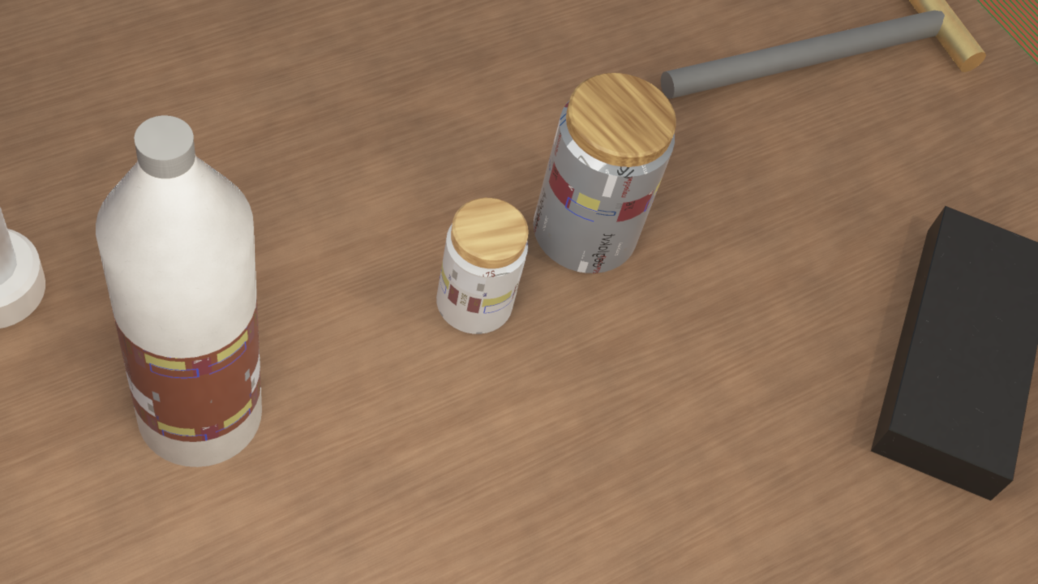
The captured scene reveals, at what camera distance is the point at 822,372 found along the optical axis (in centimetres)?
103.4

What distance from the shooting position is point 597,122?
3.078 ft

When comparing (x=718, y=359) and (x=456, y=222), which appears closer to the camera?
(x=456, y=222)

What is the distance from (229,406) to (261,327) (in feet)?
0.433

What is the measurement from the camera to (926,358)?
100.9 centimetres

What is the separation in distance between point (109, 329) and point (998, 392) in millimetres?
678

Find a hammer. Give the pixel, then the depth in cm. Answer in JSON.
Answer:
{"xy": [833, 49], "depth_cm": 120.4}

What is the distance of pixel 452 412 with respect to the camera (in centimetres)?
96.7

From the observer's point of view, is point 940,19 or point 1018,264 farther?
point 940,19

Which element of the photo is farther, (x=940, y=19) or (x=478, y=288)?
(x=940, y=19)

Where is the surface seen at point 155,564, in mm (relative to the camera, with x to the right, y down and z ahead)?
(-245, 183, 873)

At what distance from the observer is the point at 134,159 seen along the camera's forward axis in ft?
3.443

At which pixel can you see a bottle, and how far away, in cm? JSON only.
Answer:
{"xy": [183, 298], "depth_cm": 73.1}

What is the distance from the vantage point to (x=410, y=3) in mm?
1187

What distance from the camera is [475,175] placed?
1091 millimetres

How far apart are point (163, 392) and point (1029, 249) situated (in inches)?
27.94

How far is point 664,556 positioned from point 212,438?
32.9cm

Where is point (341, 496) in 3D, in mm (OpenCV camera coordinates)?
(-125, 145, 918)

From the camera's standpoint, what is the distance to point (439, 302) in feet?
3.281
